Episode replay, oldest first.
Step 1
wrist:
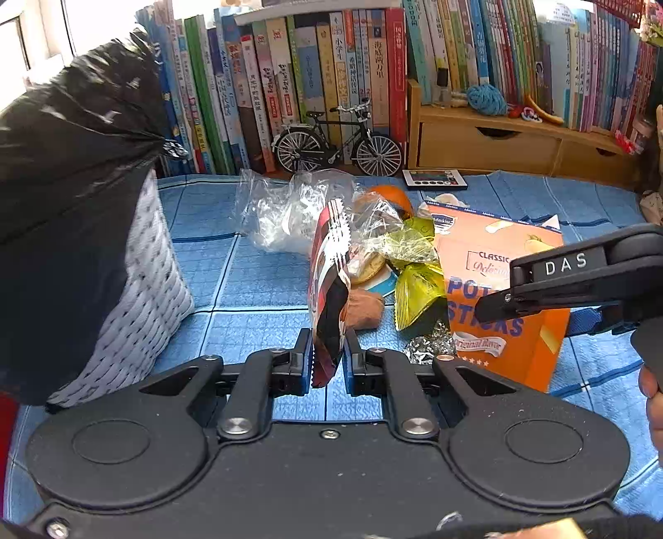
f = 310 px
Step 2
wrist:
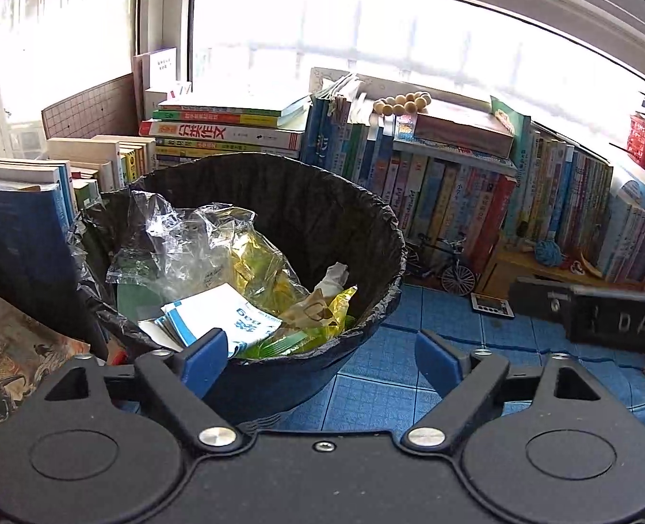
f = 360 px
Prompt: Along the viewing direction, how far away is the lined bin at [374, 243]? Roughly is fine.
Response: I'd estimate 35 cm.

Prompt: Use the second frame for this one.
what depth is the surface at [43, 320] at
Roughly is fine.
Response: Roughly 38 cm.

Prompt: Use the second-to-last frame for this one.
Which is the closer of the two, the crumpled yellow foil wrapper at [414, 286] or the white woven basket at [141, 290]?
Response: The white woven basket, I think.

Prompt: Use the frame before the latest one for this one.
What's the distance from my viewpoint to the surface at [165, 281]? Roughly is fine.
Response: The depth is 22 cm.

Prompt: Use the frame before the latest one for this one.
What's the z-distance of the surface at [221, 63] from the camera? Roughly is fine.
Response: Depth: 33 cm.

